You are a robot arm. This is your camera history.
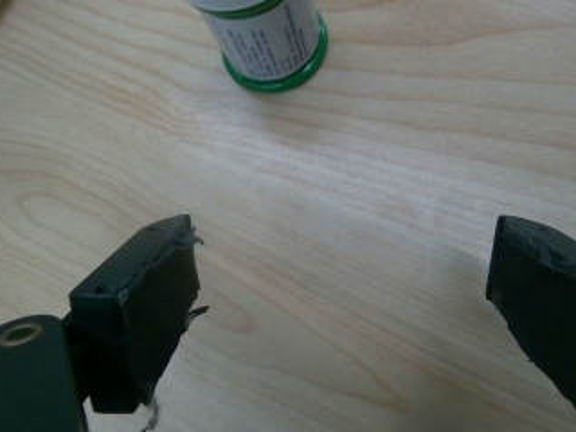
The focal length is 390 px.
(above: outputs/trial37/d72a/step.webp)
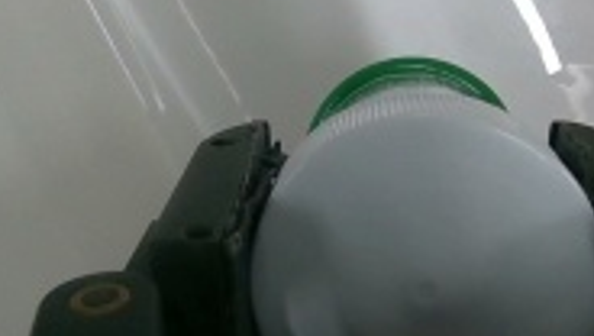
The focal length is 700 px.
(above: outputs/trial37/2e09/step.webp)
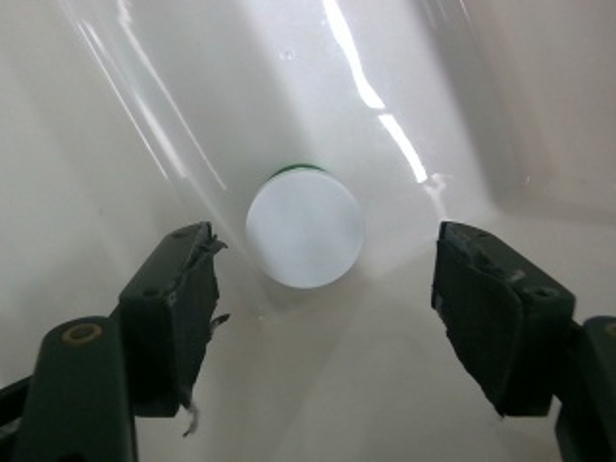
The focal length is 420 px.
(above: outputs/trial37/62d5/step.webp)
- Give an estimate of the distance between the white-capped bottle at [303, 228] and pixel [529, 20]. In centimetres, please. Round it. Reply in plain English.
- distance from the white-capped bottle at [303, 228] to pixel [529, 20] is roughly 13 cm
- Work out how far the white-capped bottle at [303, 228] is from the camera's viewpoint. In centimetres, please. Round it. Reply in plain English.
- The distance between the camera and the white-capped bottle at [303, 228] comes out to 14 cm.
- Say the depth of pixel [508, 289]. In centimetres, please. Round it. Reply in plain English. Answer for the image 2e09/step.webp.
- The photo places pixel [508, 289] at a depth of 8 cm.
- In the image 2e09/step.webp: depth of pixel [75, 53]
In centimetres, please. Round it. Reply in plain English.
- Along the camera's viewing axis, pixel [75, 53] is 19 cm out.
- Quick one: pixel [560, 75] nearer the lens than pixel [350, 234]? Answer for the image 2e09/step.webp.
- no
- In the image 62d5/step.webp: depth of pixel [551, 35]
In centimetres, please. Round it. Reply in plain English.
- Pixel [551, 35] appears at a camera distance of 16 cm.
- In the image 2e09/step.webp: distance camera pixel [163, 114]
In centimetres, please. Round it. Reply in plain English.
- Pixel [163, 114] is at a depth of 20 cm.
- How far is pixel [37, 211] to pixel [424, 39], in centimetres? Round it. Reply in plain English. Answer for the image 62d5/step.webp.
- A string stretched from pixel [37, 211] to pixel [424, 39] would measure 16 cm.
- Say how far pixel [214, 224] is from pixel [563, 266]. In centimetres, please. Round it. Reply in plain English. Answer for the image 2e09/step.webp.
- The Euclidean distance from pixel [214, 224] to pixel [563, 266] measures 4 cm.
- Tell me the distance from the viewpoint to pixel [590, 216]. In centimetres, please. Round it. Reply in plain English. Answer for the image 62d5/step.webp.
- Pixel [590, 216] appears at a camera distance of 16 cm.
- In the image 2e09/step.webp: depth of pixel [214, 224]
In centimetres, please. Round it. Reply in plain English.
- The photo places pixel [214, 224] at a depth of 8 cm.
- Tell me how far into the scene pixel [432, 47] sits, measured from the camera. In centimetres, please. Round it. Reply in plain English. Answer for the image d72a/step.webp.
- The distance between the lens and pixel [432, 47] is 13 cm.
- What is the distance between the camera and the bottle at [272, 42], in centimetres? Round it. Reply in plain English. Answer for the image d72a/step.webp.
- The bottle at [272, 42] lies at roughly 12 cm from the camera.
